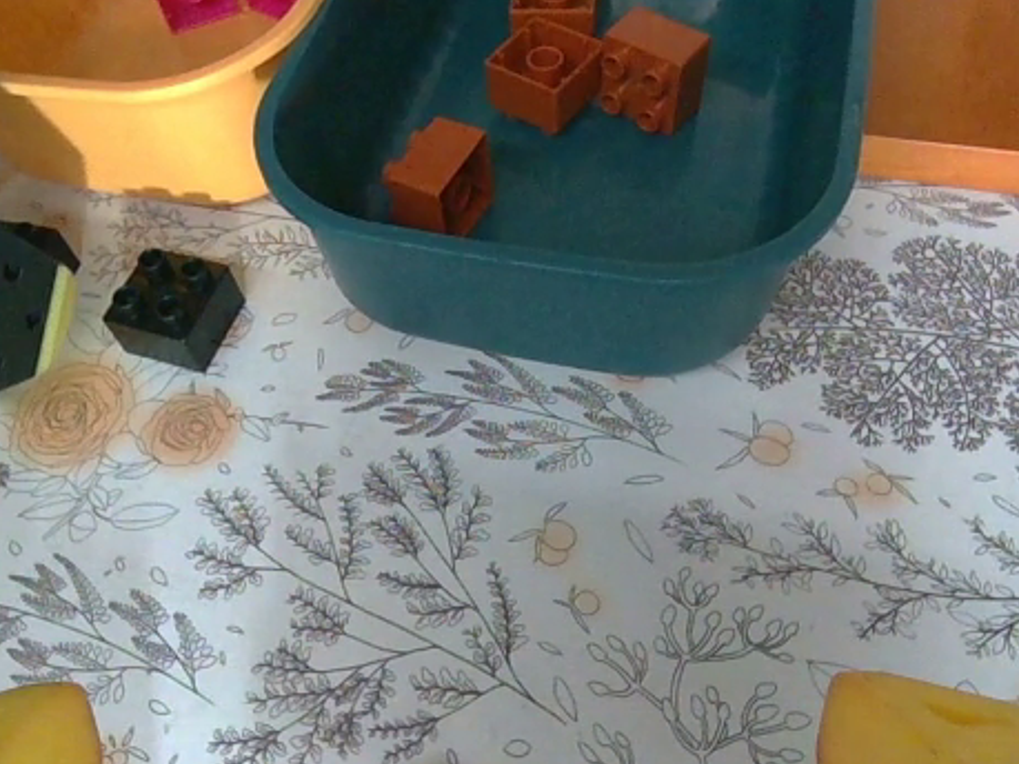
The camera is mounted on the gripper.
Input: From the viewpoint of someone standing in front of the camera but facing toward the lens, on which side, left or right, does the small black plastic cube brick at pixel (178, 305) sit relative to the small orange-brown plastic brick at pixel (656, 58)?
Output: Right.
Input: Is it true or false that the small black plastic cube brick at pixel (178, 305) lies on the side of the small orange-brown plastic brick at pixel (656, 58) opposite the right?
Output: True.
